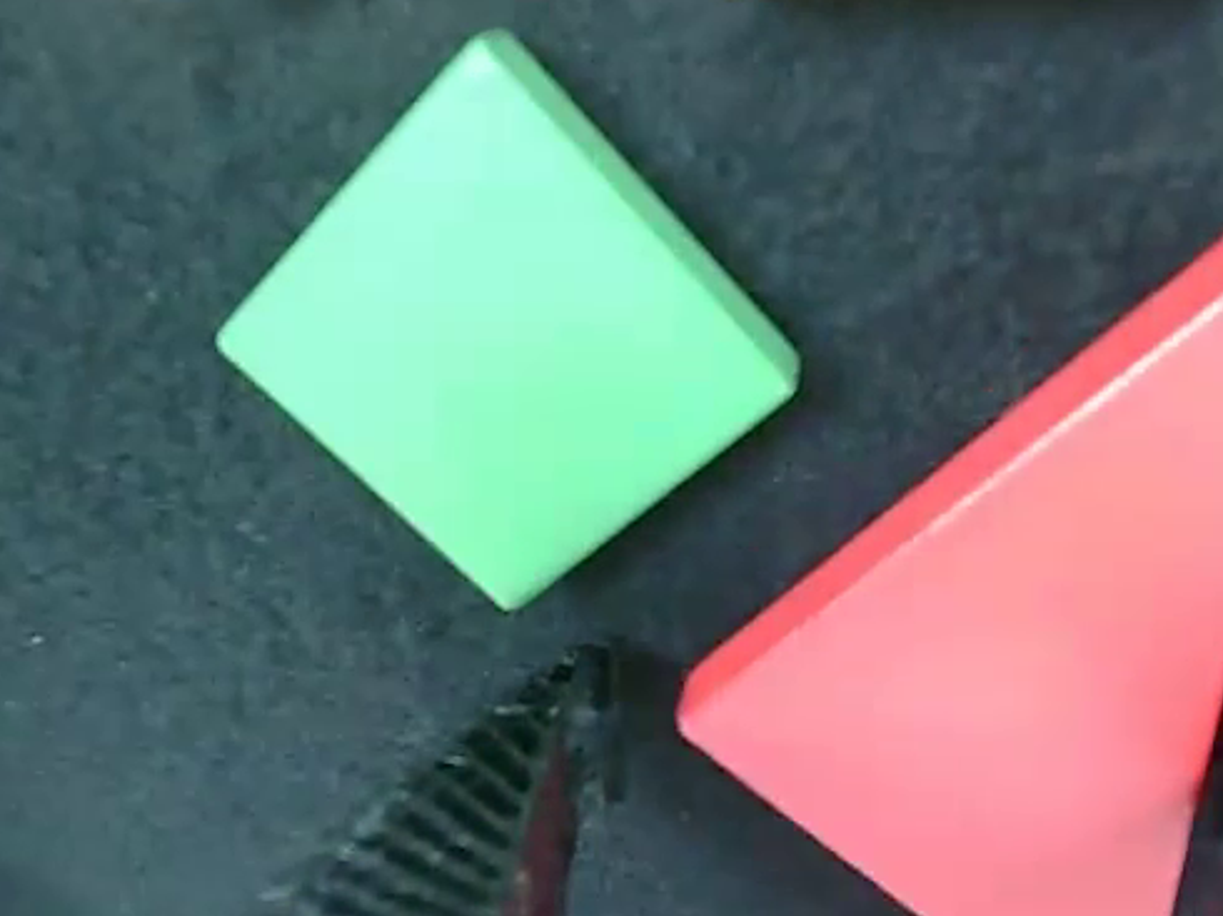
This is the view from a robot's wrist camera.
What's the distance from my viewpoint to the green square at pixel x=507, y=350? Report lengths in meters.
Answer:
About 0.094 meters.
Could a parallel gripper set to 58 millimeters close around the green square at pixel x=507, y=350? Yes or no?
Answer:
Yes.
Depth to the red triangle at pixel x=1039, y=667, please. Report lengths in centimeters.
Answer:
About 10.7 centimeters.
